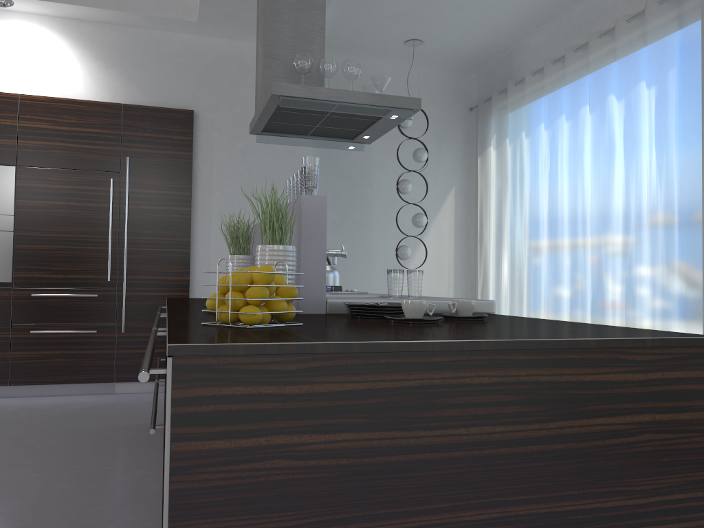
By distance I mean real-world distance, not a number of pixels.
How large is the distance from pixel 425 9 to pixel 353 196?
6.90 ft

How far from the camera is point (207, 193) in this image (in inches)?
217

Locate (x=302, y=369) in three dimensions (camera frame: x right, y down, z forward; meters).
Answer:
(-0.10, 0.20, 1.16)

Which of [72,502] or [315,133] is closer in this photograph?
[72,502]

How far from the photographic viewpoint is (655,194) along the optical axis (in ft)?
14.6

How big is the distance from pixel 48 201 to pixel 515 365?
15.8 ft

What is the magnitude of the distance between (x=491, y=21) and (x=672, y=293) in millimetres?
3083

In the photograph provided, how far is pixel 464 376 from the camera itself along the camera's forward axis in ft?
4.14

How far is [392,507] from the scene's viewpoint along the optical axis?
1.21 meters

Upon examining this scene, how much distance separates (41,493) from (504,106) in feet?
18.4

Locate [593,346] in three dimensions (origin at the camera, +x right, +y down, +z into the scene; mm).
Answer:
(535, 183, 1350)

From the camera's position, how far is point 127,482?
292cm

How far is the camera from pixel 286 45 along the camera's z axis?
3747 millimetres

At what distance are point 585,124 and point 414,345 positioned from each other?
4.71 metres

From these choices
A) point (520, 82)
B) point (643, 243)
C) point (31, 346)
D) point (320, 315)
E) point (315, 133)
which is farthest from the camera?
point (520, 82)

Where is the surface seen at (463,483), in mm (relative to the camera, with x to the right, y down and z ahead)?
(230, 452, 1255)

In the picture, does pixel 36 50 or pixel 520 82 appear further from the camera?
pixel 520 82

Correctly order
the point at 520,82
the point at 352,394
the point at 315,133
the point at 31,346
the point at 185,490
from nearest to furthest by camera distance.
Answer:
the point at 185,490
the point at 352,394
the point at 315,133
the point at 31,346
the point at 520,82

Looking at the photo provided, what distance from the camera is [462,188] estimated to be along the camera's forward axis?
23.7 feet

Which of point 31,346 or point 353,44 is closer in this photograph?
point 31,346

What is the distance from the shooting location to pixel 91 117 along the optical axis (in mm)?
5186

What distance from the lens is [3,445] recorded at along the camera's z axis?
356cm

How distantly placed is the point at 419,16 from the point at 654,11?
2085mm
